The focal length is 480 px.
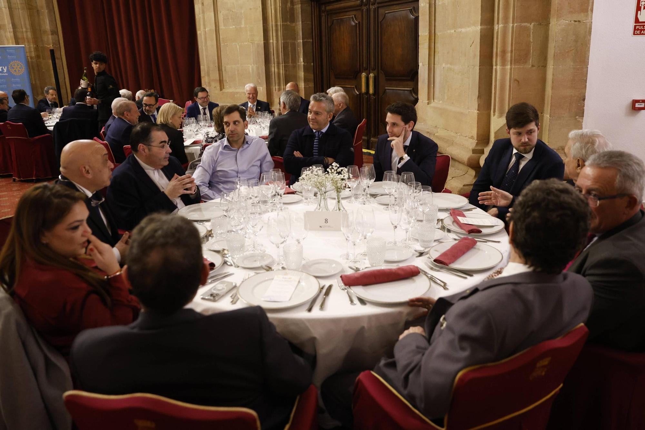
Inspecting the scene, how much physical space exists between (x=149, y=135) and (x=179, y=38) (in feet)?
29.3

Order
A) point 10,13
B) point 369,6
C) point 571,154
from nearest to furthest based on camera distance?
point 571,154
point 369,6
point 10,13

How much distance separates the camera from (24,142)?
7801 millimetres

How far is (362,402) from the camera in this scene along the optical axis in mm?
1617

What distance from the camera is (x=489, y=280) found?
4.90ft

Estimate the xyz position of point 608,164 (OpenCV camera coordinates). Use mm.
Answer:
(1129, -200, 1887)

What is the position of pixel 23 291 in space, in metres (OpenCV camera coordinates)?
(-1.03, 0.26, 1.65)

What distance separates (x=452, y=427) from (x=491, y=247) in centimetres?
112

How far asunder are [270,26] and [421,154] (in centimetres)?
616

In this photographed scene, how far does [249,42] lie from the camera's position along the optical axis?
30.5 feet

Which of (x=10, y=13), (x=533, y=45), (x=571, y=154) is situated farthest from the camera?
(x=10, y=13)

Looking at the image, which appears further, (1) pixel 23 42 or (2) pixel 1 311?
(1) pixel 23 42

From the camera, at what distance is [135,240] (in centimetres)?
134

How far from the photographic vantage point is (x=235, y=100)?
988 cm

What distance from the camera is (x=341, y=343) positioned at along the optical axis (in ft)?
6.18

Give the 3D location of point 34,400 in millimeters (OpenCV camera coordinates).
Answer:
(-1015, 653, 1683)

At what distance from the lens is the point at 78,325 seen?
1.71 m

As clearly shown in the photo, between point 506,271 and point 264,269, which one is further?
point 264,269

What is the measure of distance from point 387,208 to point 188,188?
1.39 m

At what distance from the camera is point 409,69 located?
24.6 feet

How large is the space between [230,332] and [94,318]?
25.9 inches

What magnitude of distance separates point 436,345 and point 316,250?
3.39ft

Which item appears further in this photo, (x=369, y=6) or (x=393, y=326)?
(x=369, y=6)
